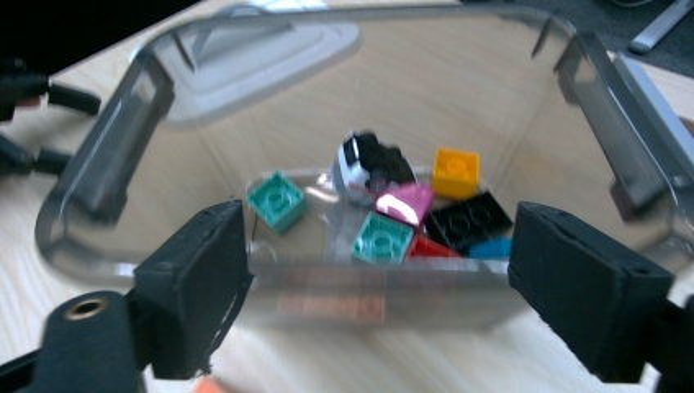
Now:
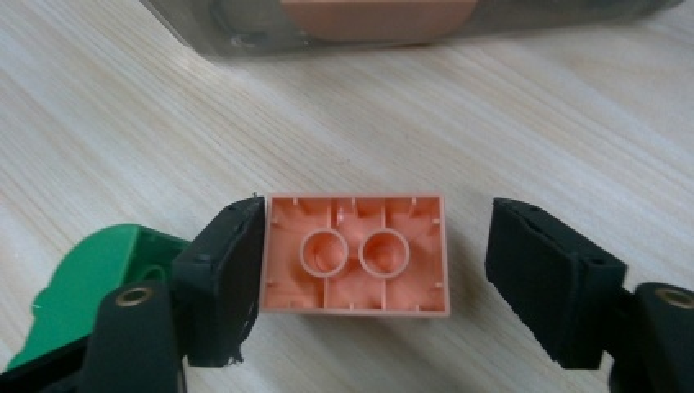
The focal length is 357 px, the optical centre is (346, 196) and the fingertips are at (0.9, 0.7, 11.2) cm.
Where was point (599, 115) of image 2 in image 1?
out of view
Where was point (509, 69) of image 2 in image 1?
[412, 354]
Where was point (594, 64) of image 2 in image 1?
[459, 355]
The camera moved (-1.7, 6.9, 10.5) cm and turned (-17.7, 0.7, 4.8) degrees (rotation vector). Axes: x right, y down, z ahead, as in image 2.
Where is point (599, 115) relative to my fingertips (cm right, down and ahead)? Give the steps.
In image 1: out of view, so can't triangulate
Estimated depth ≈ 12.3 cm
Right of the camera = (x - centre x) · depth / focal length = (599 - 346) · 12.3 / 357 = 8.7 cm
Down from the camera = (y - centre y) · depth / focal length = (115 - 196) · 12.3 / 357 = -2.8 cm
From the fingertips = (right, down, depth) - fingertips = (8.7, -2.8, 12.3) - (0.9, 0.7, 11.2) = (7.8, -3.5, 1.1) cm
Between the fingers? no
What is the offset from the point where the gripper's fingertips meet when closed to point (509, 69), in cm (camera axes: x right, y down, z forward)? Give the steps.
In image 1: (412, 354)
Lens distortion: small
With the camera's turn undone = (412, 354) rotated by (17.7, -0.7, -4.8) degrees = (410, 229)
Disparity in y = 229 - 69 = 160 px
Pixels from centre = 229 - 196 = 33 px
Depth = (focal length · move down - pixels from centre · move ahead) / disparity = (357 · 6.9 - 33 · 10.5) / 160 = (2463.3 - 346.5) / 160 = 2116.8 / 160 = 13.2 cm
Right of the camera = (x - centre x) · depth / focal length = (509 - 346) · 13.2 / 357 = 6.0 cm
Down from the camera = (y - centre y) · depth / focal length = (69 - 196) · 13.2 / 357 = -4.7 cm
From the fingertips = (right, down, depth) - fingertips = (6.0, -4.7, 13.2) - (0.9, 0.7, 11.2) = (5.1, -5.4, 2.0) cm
Between the fingers? no
